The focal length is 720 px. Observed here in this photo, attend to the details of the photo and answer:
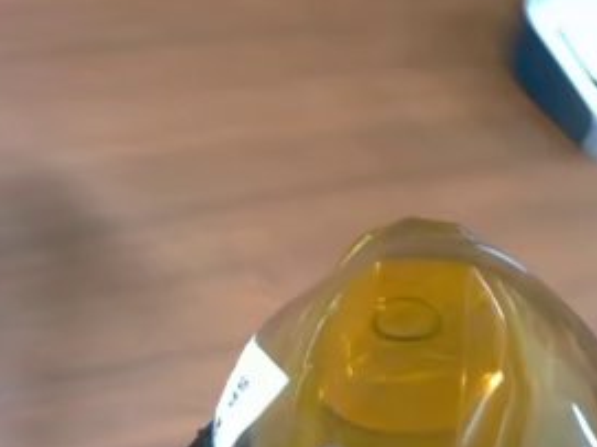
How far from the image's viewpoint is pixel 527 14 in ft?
1.613

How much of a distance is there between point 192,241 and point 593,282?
0.952 ft

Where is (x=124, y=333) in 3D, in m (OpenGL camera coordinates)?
(-0.107, -0.069, -0.480)

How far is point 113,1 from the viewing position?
56.3cm

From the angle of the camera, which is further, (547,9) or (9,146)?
(9,146)

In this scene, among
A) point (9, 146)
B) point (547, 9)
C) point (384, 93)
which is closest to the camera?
point (547, 9)

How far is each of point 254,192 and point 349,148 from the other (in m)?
0.077

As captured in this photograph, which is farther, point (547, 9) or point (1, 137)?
point (1, 137)

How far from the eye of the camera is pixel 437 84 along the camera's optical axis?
21.93 inches

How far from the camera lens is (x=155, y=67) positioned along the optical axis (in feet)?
1.788

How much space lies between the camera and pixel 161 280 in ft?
1.616

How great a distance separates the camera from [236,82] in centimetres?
54.6

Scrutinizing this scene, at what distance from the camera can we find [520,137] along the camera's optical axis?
547 millimetres

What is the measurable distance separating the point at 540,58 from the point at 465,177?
10.5cm

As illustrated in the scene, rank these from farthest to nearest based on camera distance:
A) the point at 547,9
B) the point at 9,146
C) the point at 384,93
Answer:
the point at 384,93, the point at 9,146, the point at 547,9

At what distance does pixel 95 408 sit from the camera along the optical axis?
464 mm

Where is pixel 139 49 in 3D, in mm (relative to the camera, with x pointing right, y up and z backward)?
(-115, 129, -549)

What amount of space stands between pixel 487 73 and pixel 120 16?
0.288 m

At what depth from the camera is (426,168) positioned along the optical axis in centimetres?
53.2

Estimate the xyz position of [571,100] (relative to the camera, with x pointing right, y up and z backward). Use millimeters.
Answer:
(204, 92, -507)

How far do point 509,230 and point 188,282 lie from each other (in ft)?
0.760

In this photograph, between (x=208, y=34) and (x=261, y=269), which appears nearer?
(x=261, y=269)

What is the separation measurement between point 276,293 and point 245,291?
0.80 inches
